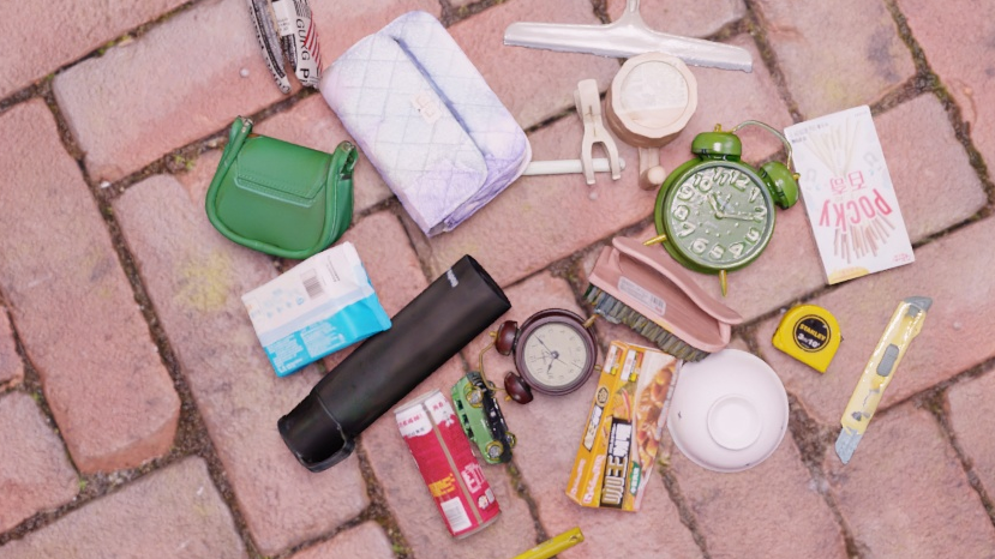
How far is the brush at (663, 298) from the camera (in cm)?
103.3
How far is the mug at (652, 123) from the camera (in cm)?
102.8
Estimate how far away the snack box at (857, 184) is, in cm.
105.4
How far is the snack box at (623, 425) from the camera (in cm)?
103.4
